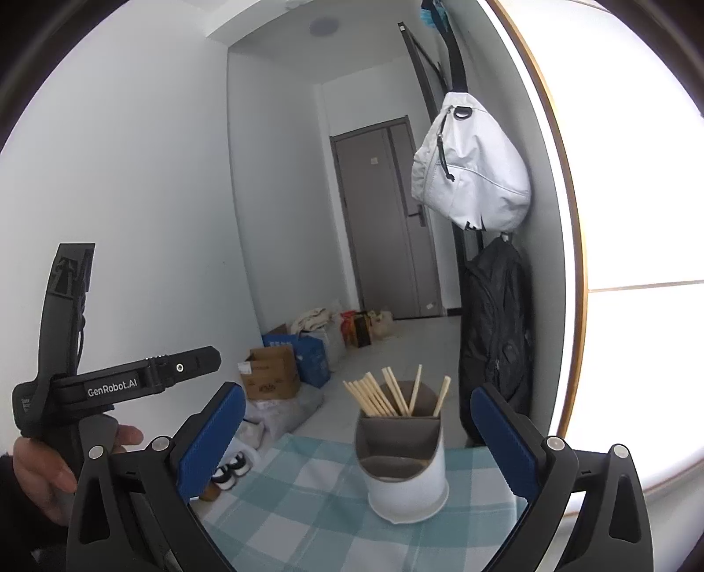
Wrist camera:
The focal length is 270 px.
**Hey, which is nearer the camera, pixel (271, 178) or the holder @ (403, 467)?**
The holder @ (403, 467), it seems.

**How far from the camera would you say the chopsticks @ (395, 391) is?**
It's about 0.34m away.

**In terms of depth, which comes first from the camera: pixel (262, 511) or pixel (321, 171)?**
Pixel (262, 511) is closer.

**So which is further, pixel (260, 517) or pixel (369, 155)?**
It's pixel (369, 155).

**Give the depth of pixel (399, 280) relative to the camera.**
Roughly 2.63m from the viewpoint.

**Between the chopsticks @ (395, 391) and the holder @ (403, 467), what's the distance?**
About 0.10m apart.

**Is pixel (335, 231) in excess of 1.1m from the lens?**
Yes.

**Distance, pixel (271, 178) to pixel (262, 511)?**
It comes to 1.90m.

